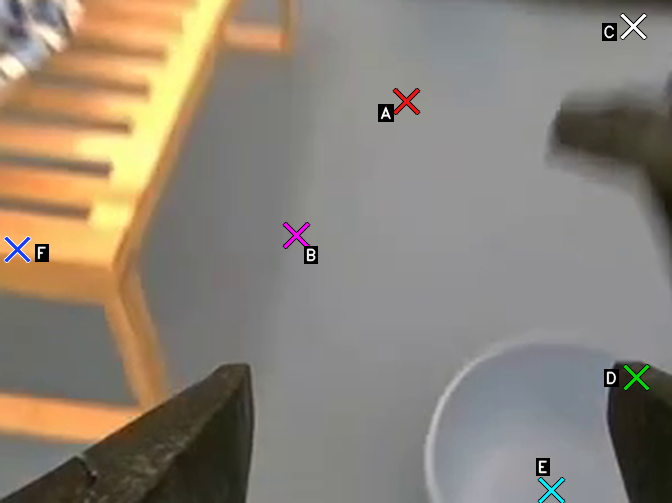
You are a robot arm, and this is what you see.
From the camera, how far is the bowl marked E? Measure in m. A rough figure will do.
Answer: 0.40 metres
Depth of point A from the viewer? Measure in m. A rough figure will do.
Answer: 0.61 metres
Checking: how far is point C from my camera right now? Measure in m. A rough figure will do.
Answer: 0.70 metres
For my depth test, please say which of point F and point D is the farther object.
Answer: point F
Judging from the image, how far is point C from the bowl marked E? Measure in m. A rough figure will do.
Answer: 0.49 metres
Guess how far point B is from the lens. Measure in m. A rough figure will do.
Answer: 0.51 metres
